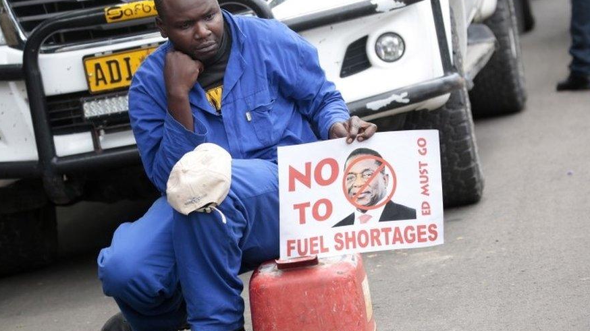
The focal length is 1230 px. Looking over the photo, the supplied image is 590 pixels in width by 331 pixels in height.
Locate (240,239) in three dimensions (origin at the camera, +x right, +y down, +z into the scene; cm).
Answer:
(-16, 22, 369)

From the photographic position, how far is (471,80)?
5775 millimetres

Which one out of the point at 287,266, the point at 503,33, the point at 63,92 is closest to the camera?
the point at 287,266

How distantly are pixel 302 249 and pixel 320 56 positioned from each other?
151 centimetres

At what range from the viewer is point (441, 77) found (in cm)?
506

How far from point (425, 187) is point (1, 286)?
269 centimetres

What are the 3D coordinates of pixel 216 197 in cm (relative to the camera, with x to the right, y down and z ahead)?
(-22, 9, 347)

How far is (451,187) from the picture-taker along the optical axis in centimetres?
549

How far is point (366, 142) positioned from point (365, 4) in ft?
4.44

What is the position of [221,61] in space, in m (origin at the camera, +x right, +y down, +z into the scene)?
(-0.23, -0.33, 3.90)

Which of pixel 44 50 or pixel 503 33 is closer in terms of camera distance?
pixel 44 50

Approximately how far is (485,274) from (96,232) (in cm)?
262

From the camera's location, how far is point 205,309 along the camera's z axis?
3588mm

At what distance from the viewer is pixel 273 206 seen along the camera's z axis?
12.2ft

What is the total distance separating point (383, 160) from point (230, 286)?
593 millimetres

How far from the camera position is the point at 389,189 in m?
3.68

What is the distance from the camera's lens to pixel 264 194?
145 inches

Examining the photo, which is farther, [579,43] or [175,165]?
[579,43]

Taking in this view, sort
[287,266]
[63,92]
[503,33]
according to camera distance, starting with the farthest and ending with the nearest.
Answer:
1. [503,33]
2. [63,92]
3. [287,266]

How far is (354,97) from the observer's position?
499cm

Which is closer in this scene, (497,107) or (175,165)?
(175,165)

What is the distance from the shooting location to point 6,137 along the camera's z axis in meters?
5.03

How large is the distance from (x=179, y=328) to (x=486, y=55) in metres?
2.90
